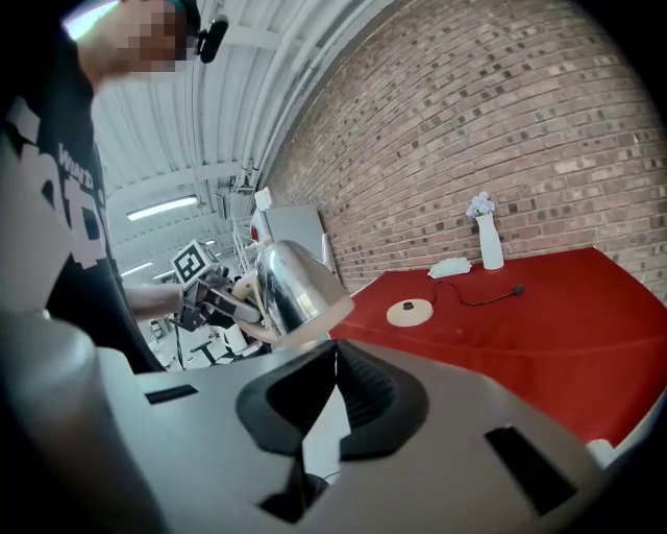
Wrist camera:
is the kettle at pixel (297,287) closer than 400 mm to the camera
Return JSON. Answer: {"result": true}
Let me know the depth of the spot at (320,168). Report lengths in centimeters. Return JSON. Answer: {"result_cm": 132.8}
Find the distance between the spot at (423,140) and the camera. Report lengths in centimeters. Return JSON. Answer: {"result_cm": 64.3}
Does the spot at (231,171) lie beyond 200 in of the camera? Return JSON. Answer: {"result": false}
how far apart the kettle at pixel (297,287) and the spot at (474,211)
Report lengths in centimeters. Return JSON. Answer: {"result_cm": 76.0}
